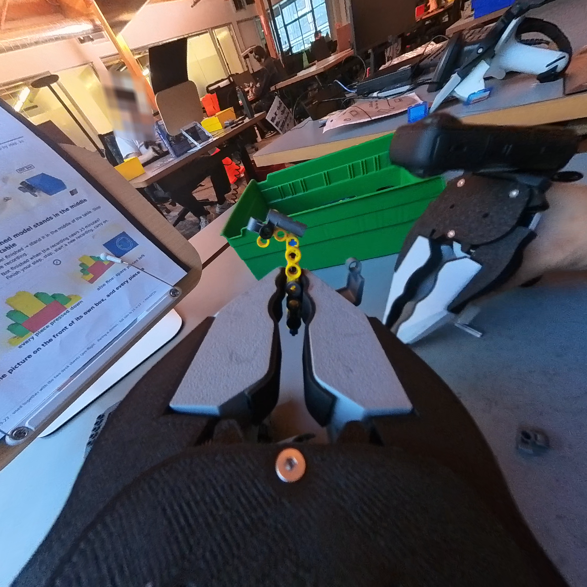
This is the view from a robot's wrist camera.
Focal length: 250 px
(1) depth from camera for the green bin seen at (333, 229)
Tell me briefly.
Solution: The green bin seen at (333, 229) is at a depth of 32.6cm.
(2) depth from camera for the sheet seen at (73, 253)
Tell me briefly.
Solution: The sheet seen at (73, 253) is at a depth of 28.8cm.
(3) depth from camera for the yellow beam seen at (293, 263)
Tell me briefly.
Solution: The yellow beam seen at (293, 263) is at a depth of 12.5cm.
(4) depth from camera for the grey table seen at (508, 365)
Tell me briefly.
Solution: The grey table seen at (508, 365) is at a depth of 20.8cm.
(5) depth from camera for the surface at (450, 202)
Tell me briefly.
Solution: The surface at (450, 202) is at a depth of 20.8cm.
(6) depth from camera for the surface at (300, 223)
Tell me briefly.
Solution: The surface at (300, 223) is at a depth of 13.5cm.
